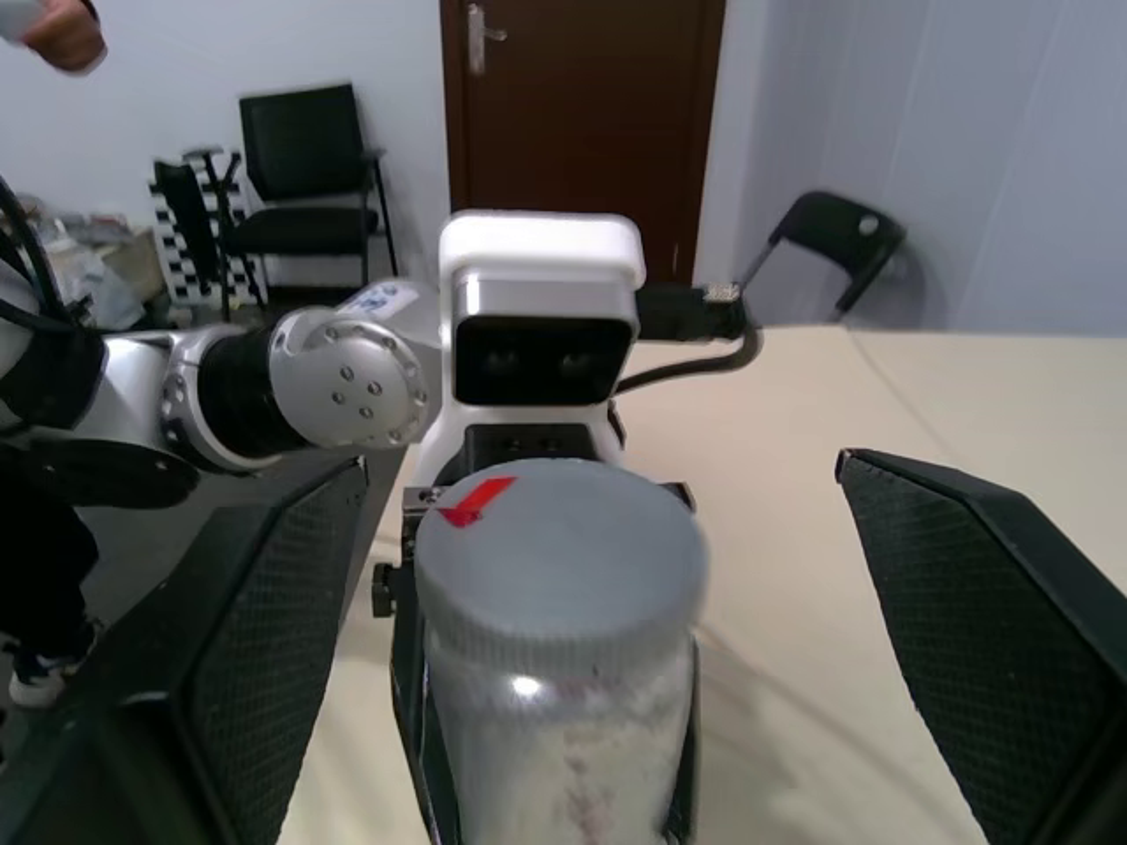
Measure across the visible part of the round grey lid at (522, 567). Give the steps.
Actual size ≈ 4.1 cm
Edges: (416, 567), (705, 567)
Size in the image = 705 − 416 = 289 px
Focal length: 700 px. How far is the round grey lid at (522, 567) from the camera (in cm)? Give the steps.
Depth = focal length × actual size / size in the image = 700 × 4.1 / 289 = 9.9 cm
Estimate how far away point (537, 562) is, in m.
0.097
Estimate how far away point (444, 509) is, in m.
0.111
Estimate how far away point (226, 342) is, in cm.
28.9
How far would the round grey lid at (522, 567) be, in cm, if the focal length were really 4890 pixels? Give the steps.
Depth = focal length × actual size / size in the image = 4890 × 4.1 / 289 = 69.4 cm
